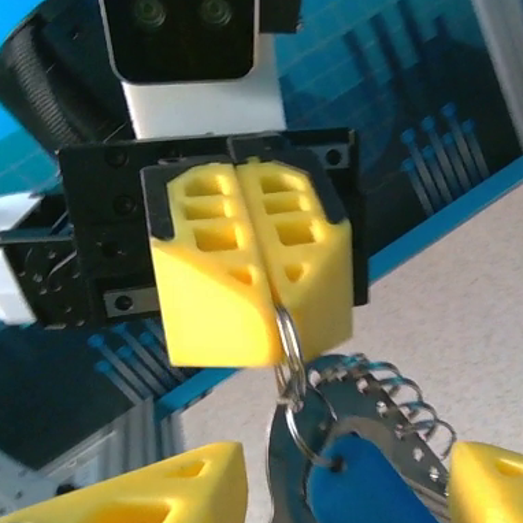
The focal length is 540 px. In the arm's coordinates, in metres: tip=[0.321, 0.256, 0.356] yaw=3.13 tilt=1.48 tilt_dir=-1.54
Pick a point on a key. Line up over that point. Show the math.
Key: pixel (378, 518)
Spot straight below the gripper: below the picture
Offset right in the picture ≈ -0.009 m
Offset up in the picture ≈ 0.014 m
Picture right, in the arm's axes = (cos(yaw), sin(yaw)) = (cos(3.13), sin(3.13)) = (-1.000, 0.012)
Picture up, in the arm's axes = (-sin(yaw), cos(yaw)) = (-0.012, -1.000)
Move = offset right × picture right + offset up × picture up = -0.009 × (-1.000, 0.012) + 0.014 × (-0.012, -1.000) = (0.009, -0.014) m
Goal = tip + move = (0.321, 0.256) + (0.009, -0.014) = (0.330, 0.242) m
Distance to move = √(0.009² + (-0.014)²) = 0.017 m
Lined up before moving (within 0.02 m)? 0.017 < 0.02, so yes
